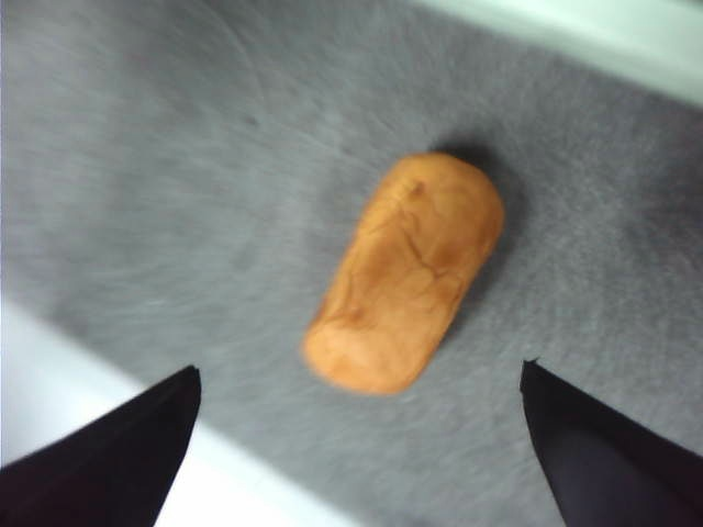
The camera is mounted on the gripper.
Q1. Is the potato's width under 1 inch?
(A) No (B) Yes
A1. A

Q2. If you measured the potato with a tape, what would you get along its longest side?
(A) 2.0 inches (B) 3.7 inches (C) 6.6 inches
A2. B

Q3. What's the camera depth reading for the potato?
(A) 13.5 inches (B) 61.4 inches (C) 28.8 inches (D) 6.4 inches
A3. D

